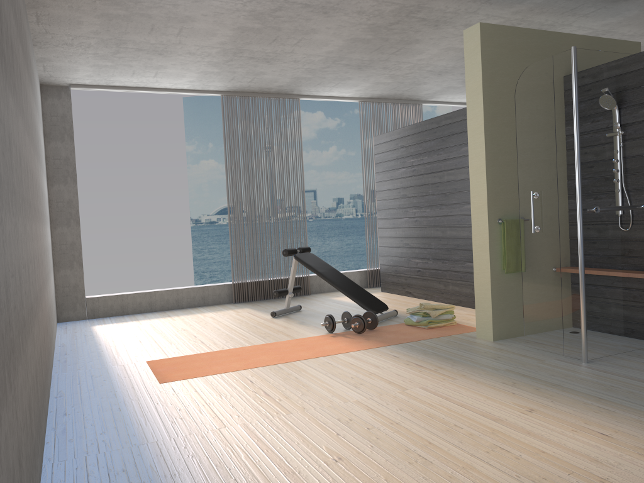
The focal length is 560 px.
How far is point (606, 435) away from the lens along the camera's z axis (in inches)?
99.2

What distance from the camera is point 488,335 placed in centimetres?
449

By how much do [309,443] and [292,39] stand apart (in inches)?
155

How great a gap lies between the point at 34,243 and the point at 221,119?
35598 mm

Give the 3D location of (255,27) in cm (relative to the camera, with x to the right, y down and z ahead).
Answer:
(-59, -189, 491)

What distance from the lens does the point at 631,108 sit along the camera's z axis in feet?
12.6

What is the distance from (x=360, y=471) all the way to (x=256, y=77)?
526 cm

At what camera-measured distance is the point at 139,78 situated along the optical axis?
637 cm

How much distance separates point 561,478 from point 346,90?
6.15 m

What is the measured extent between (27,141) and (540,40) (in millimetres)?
3924

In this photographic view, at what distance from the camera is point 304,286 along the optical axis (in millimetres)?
7846

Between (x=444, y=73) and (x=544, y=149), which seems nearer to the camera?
(x=544, y=149)

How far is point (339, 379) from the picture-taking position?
3623mm

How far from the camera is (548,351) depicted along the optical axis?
3.97 m

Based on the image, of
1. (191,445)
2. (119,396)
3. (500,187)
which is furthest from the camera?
(500,187)

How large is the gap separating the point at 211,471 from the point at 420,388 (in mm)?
1449

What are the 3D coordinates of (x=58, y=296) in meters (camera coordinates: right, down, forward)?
(-3.09, 0.65, 6.54)

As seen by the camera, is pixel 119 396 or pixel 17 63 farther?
pixel 119 396

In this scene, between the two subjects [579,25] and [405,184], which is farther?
[405,184]

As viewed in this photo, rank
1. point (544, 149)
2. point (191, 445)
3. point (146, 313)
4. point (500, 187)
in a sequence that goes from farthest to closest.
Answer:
point (146, 313) → point (500, 187) → point (544, 149) → point (191, 445)

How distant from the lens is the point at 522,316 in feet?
15.0

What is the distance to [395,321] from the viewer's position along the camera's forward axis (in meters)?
5.50

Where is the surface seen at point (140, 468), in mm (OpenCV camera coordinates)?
(-794, 992, 2439)
